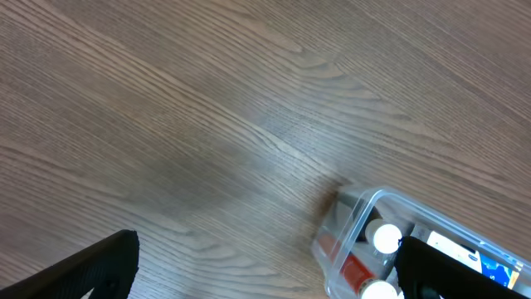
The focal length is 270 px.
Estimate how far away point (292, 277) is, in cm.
37.2
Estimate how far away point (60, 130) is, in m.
0.326
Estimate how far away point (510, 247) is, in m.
0.416
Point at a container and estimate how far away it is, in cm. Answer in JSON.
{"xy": [375, 215], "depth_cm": 28.8}
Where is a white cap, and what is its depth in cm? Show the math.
Position in the image: (382, 232)
Edges: (377, 249), (388, 223)
Size in the image = sqrt((388 - 377)^2 + (249 - 223)^2) = 28 px
Actual size: about 2.7 cm
Depth = focal length * actual size / size in the image = 270 * 2.7 / 28 = 26.0 cm
